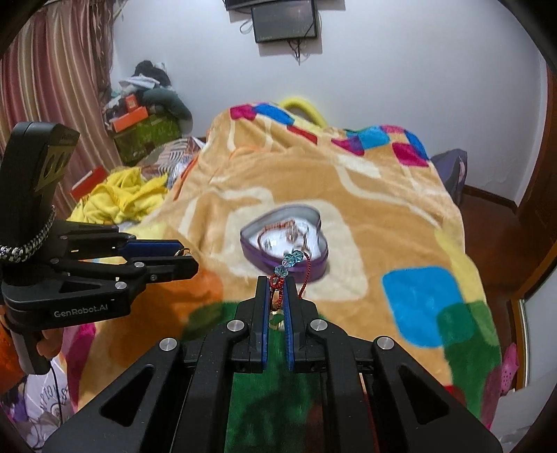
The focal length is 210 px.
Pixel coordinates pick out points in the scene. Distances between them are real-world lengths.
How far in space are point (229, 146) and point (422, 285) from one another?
0.589 m

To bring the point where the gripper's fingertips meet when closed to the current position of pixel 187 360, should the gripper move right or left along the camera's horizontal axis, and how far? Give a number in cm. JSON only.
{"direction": "left", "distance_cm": 3.1}

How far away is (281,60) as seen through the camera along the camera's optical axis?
3.538ft

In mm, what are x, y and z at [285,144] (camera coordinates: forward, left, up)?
(566, -40, 240)

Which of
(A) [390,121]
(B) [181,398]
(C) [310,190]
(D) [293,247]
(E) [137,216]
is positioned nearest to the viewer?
(B) [181,398]

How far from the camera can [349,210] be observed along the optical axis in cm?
29.3

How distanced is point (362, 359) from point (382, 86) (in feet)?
4.854

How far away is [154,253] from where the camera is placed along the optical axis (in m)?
0.161

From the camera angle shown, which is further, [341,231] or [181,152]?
[181,152]

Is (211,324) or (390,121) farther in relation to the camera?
(390,121)

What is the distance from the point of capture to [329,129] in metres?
0.756

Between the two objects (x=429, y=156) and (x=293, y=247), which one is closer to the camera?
(x=293, y=247)

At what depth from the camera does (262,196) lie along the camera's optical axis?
33.6 cm

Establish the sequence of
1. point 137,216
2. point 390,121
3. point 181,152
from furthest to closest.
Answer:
1. point 390,121
2. point 181,152
3. point 137,216

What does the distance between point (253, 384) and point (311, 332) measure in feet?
0.370

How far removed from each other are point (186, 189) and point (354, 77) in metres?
1.216

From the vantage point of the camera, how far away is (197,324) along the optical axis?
185 millimetres

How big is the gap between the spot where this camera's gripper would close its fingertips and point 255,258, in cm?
11.1

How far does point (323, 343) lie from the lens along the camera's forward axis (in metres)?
0.071

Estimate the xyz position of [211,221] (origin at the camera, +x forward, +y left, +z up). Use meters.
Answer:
(0.309, 0.088, 0.013)

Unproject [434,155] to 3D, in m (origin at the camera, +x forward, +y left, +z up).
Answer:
(1.094, -1.121, 0.516)

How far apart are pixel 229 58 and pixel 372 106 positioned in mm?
1040

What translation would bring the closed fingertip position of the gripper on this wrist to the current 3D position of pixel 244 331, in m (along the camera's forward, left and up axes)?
(-0.055, 0.011, -0.001)

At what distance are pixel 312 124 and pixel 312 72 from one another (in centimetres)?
69.6

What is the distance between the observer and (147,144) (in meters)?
1.348

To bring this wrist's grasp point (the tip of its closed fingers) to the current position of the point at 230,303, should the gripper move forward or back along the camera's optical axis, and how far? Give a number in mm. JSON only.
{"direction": "forward", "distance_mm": 79}

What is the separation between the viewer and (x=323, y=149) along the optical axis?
0.596m
